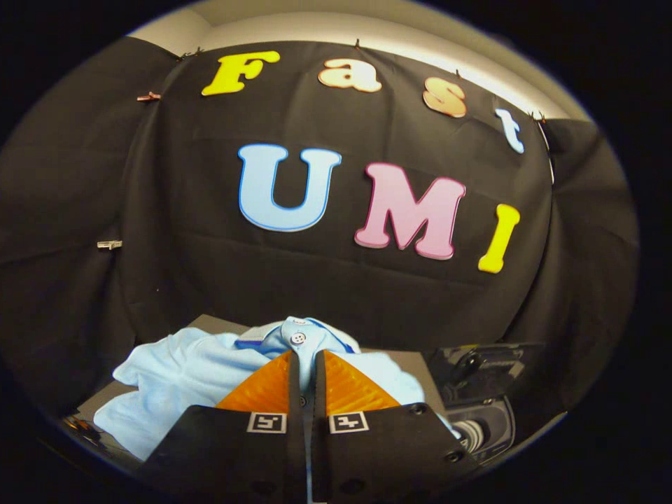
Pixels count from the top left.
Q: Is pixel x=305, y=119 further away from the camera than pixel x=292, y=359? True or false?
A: true
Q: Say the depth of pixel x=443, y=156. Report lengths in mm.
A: 676
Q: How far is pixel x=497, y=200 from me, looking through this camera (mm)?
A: 708
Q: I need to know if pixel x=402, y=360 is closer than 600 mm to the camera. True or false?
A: true
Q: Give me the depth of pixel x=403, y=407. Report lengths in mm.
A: 64
